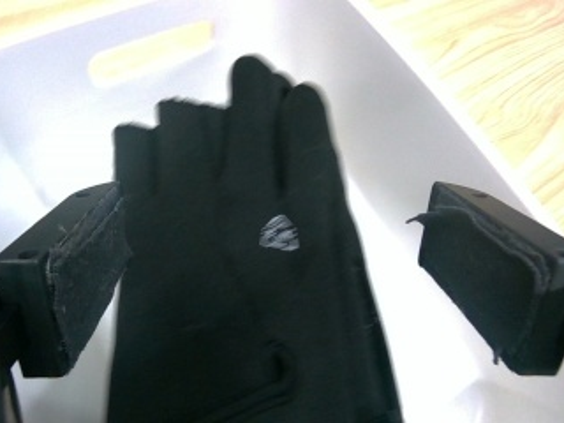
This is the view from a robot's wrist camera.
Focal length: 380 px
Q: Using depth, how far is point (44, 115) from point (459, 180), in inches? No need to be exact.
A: 9 in
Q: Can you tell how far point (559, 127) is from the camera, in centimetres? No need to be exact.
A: 32 cm
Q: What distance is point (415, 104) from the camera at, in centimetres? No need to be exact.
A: 20 cm
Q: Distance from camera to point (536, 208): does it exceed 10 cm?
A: Yes
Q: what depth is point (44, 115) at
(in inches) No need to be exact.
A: 8 in
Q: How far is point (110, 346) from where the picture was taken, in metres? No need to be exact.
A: 0.20 m
